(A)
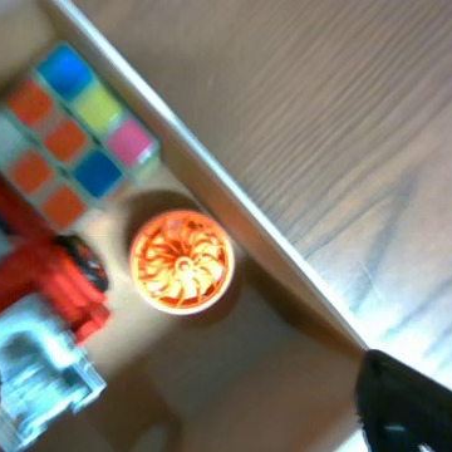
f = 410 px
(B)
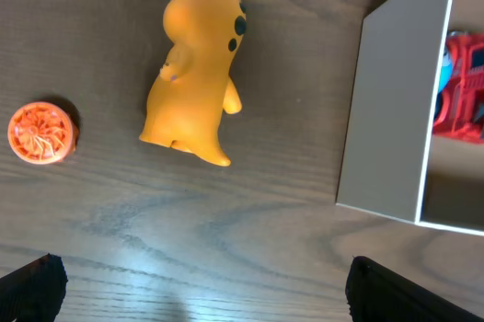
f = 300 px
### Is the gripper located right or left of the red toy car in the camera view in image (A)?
right

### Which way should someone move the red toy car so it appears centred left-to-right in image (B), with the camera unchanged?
left

